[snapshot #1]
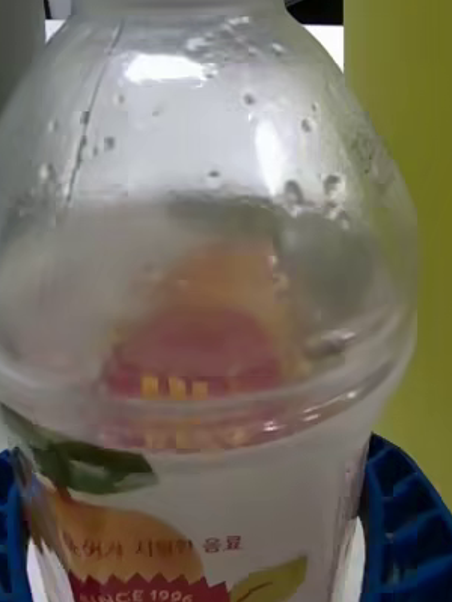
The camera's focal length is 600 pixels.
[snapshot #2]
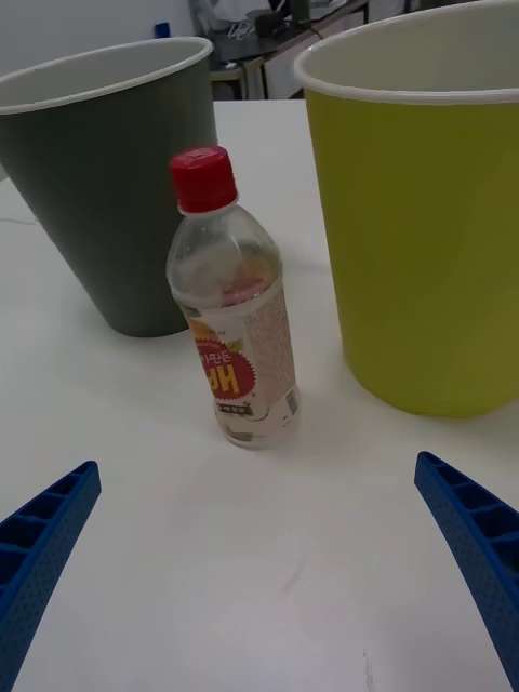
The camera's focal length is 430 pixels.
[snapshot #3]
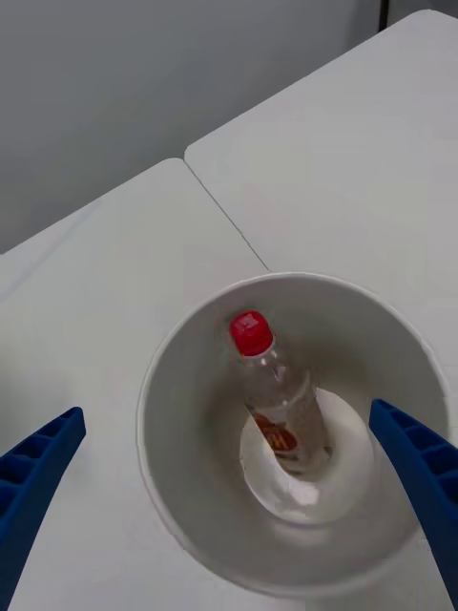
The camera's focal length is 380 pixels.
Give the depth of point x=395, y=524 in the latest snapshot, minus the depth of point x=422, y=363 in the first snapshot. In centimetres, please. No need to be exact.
7 cm
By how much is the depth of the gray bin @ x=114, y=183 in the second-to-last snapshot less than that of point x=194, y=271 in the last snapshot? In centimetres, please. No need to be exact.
29 cm
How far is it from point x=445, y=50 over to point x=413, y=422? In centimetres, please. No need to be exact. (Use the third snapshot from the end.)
11 cm
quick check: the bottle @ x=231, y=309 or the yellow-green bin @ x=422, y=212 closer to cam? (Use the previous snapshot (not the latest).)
the yellow-green bin
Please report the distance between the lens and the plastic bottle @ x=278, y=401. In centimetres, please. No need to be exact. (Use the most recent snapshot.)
30 cm
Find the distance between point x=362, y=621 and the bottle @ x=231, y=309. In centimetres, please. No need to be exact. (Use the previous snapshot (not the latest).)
18 cm
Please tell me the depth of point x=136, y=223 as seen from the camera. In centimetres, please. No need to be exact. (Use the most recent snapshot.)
69 cm
